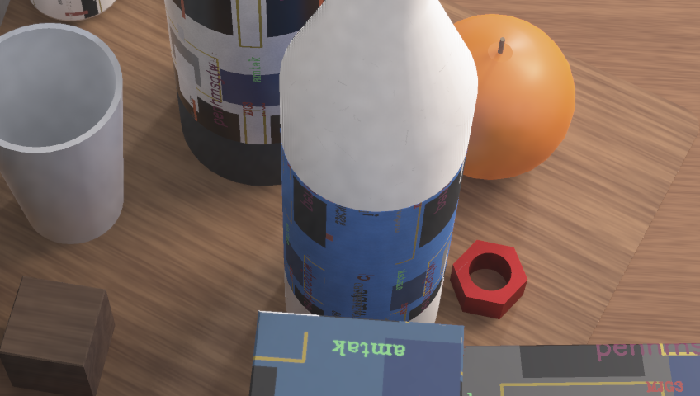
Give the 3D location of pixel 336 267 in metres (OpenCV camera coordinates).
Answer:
(-0.006, 0.029, 0.608)

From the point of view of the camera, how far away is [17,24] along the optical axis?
78.9cm

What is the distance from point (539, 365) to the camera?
0.621 meters

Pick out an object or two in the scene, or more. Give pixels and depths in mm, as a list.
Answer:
- cup (57, 109): 707 mm

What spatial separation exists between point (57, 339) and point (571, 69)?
31.6 centimetres

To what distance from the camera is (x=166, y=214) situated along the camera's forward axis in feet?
2.397

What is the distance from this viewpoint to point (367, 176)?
54.0 cm

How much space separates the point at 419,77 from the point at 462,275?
0.670 ft

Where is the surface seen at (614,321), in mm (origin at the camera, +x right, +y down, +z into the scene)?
(130, 61, 709)

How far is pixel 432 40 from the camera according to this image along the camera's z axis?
1.672 feet

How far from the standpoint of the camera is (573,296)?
0.713 metres

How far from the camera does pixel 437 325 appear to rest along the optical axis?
486 mm

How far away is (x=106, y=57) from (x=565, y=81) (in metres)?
0.221

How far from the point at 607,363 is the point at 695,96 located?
21.5 centimetres

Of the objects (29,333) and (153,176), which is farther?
(153,176)

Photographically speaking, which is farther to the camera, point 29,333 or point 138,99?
point 138,99

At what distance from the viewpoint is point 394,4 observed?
486 millimetres

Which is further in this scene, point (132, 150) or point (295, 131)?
point (132, 150)
